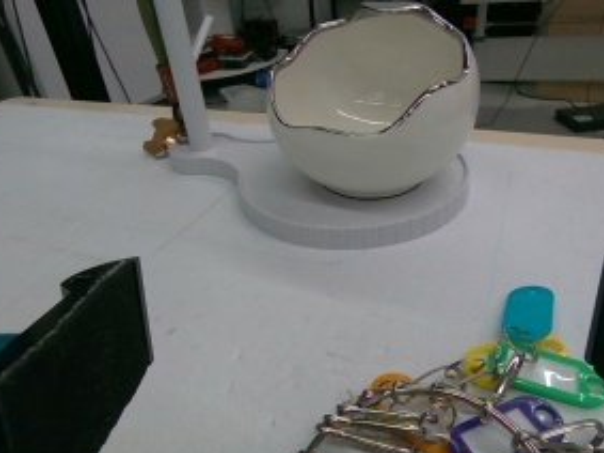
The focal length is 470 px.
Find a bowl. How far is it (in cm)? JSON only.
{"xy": [372, 92], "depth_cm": 33.9}
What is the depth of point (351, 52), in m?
0.328
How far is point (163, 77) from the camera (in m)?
0.387
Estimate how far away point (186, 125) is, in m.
0.391
